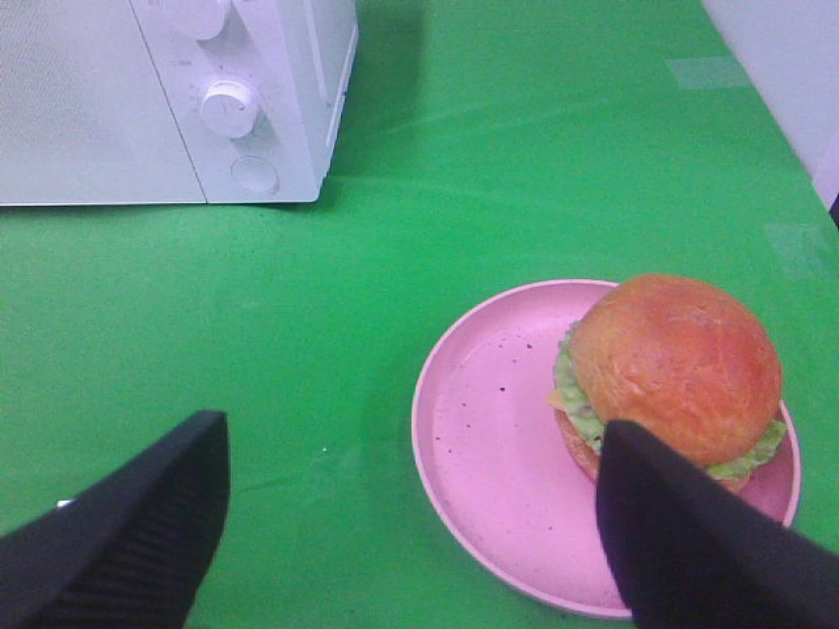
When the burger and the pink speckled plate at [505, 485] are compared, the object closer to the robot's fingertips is the burger.
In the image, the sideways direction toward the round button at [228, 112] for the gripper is left.
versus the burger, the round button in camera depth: farther
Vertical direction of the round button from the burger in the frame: up
